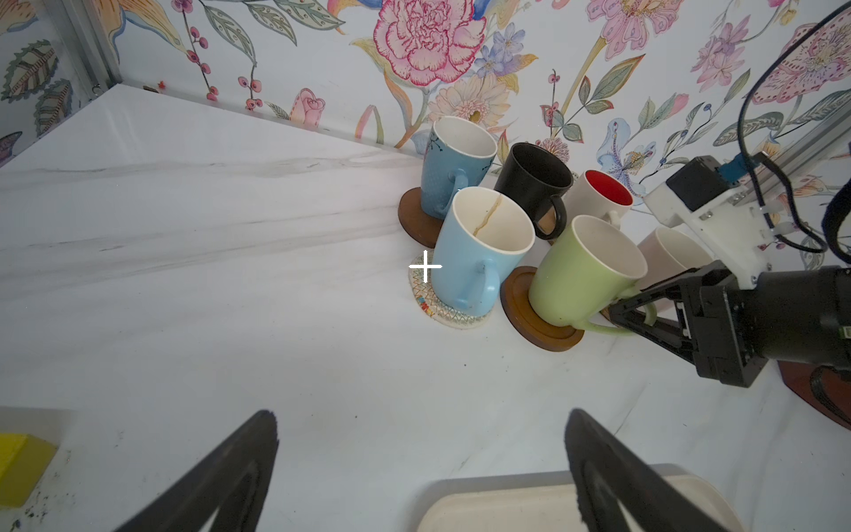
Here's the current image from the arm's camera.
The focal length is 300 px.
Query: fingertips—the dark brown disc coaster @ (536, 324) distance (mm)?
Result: 284 millimeters
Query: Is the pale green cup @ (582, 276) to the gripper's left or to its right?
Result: Right
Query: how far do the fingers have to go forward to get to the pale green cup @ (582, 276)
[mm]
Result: 190 millimeters
